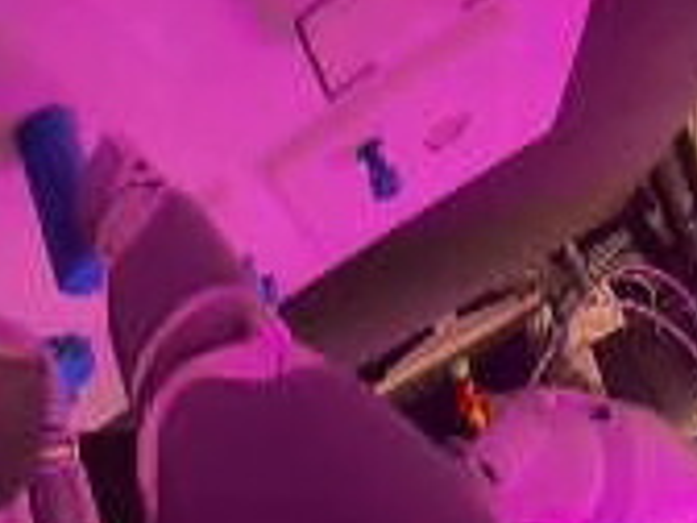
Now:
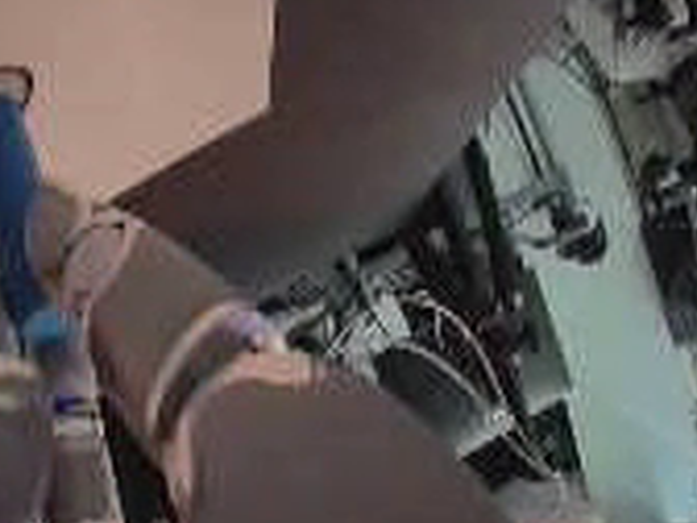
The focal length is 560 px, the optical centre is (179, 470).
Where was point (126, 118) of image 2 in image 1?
[485, 141]
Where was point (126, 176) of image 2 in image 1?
[470, 175]
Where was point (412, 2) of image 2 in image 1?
[639, 55]
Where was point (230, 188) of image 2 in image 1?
[516, 183]
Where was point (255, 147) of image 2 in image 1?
[538, 154]
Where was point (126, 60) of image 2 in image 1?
[497, 110]
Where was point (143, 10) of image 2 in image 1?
[512, 86]
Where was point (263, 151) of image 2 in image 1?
[542, 157]
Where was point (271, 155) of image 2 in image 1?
[546, 159]
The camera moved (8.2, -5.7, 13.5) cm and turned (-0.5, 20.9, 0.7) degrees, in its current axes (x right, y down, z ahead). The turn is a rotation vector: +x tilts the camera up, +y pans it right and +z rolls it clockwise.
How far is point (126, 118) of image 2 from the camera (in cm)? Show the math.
Match in image 1: (485, 141)
Lens distortion: too large to triangulate
Estimated depth ≈ 17.4 cm
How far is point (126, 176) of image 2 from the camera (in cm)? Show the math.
Match in image 1: (470, 175)
Lens distortion: too large to triangulate
Estimated depth ≈ 21.5 cm
